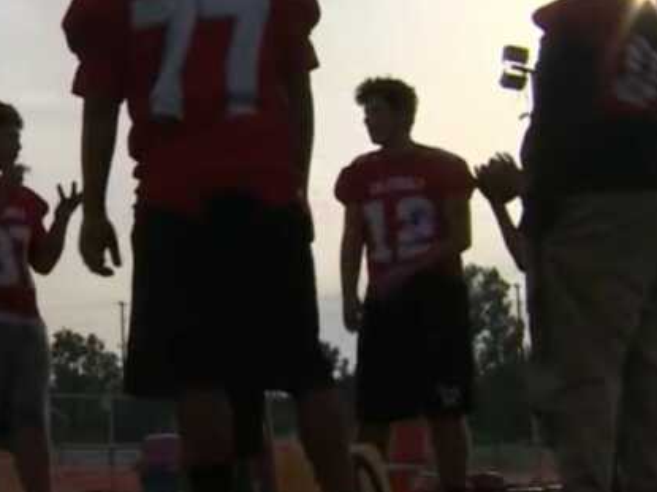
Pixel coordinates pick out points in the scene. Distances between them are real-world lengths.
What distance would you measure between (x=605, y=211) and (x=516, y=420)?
3079 centimetres

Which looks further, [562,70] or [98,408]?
[98,408]

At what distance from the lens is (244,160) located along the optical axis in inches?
166

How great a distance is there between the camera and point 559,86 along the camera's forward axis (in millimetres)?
4862

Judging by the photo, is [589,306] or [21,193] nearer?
[589,306]

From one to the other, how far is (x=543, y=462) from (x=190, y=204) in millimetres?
24423

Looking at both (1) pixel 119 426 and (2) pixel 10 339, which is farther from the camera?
(1) pixel 119 426

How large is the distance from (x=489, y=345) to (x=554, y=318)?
173ft

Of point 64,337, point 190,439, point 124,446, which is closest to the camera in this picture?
point 190,439

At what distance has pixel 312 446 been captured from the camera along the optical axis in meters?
4.39

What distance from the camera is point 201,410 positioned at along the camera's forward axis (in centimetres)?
415

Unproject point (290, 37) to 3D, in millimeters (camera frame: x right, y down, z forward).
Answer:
(-104, -570, 4428)

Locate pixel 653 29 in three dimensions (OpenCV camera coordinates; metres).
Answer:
(0.99, -0.66, 4.96)

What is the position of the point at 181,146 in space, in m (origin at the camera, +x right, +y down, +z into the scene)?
(-0.39, -0.26, 4.25)

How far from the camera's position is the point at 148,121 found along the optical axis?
14.2ft

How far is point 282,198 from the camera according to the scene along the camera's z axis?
4.26m

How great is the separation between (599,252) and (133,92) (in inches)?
56.4

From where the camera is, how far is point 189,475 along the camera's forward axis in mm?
4220

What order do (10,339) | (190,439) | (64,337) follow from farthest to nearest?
(64,337) → (10,339) → (190,439)

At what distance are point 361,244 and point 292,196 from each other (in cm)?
312

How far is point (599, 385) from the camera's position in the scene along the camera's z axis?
4603mm

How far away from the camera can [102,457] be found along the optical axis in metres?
26.8

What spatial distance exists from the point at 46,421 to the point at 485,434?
29705mm
